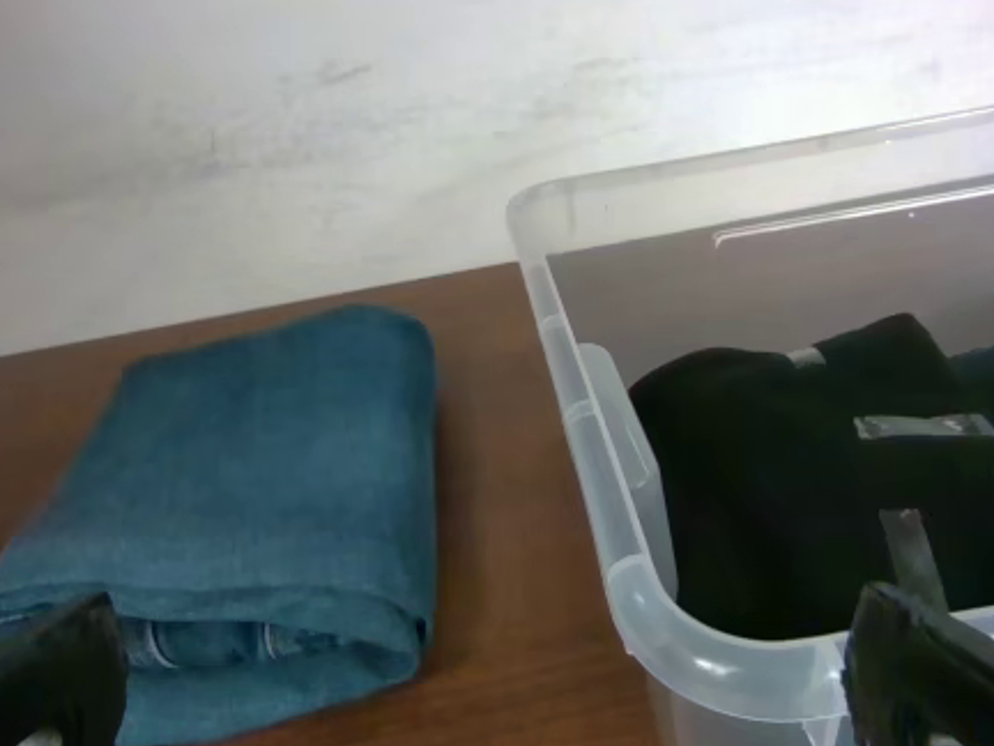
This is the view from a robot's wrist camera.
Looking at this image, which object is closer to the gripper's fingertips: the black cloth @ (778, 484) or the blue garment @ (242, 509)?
the black cloth

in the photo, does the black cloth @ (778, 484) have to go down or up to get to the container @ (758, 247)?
up

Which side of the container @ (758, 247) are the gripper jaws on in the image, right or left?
left

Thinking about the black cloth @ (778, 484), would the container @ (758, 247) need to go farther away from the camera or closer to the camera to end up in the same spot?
closer

